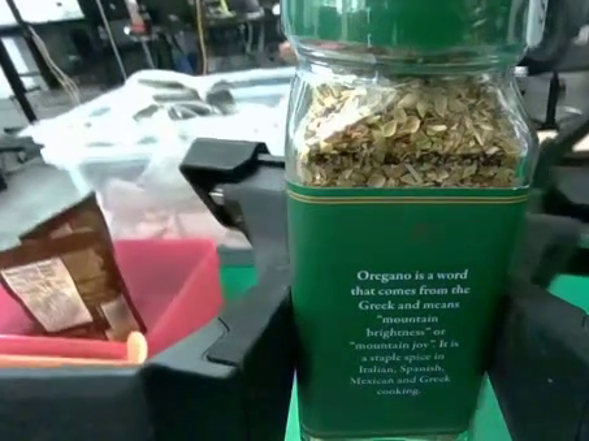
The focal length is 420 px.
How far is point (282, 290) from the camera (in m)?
0.086
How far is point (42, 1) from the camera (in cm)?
445.6
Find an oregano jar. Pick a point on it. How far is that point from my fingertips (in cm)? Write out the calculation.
Where the fingertips would meet: at (384, 284), depth ≈ 11.0 cm
Oregano jar: at (410, 207), depth ≈ 7.3 cm
Forward = object depth − fingertip depth = 7.3 − 11.0 = -3.7 cm
Right of the fingertips ≈ 0.1 cm
Down from the fingertips ≈ -2.0 cm
Total distance = √(forward² + right² + down²) = √((-3.7)² + 0.1² + (-2.0)²) = 4.2 cm
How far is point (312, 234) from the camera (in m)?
0.075
